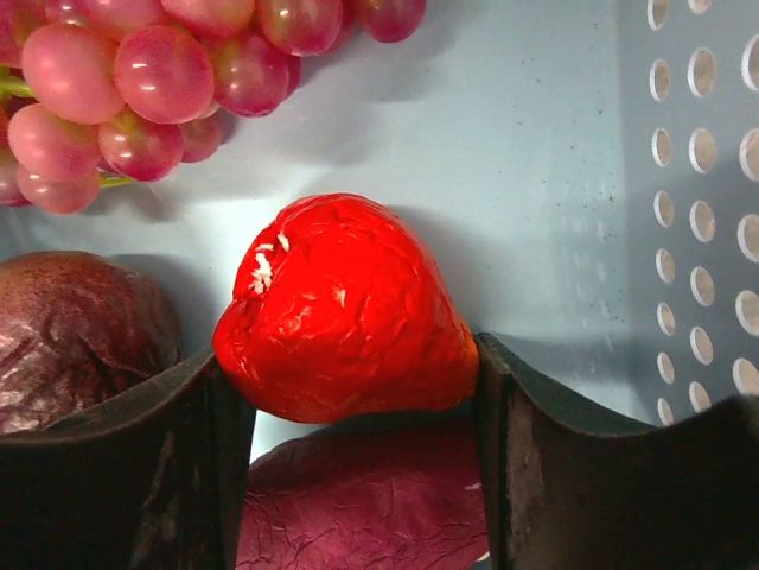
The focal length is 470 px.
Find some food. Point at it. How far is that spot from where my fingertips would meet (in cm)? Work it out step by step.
Where the fingertips would meet: pixel (378, 334), depth ≈ 14.9 cm
Food: pixel (340, 325), depth ≈ 9.6 cm
Forward = object depth - fingertip depth = 9.6 - 14.9 = -5.3 cm
Right of the fingertips ≈ -0.7 cm
Down from the fingertips ≈ -0.8 cm
Straight-line distance = √(forward² + right² + down²) = √((-5.3)² + (-0.7)² + (-0.8)²) = 5.4 cm
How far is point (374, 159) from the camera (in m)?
0.14
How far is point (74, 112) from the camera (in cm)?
9.3
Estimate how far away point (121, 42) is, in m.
0.09
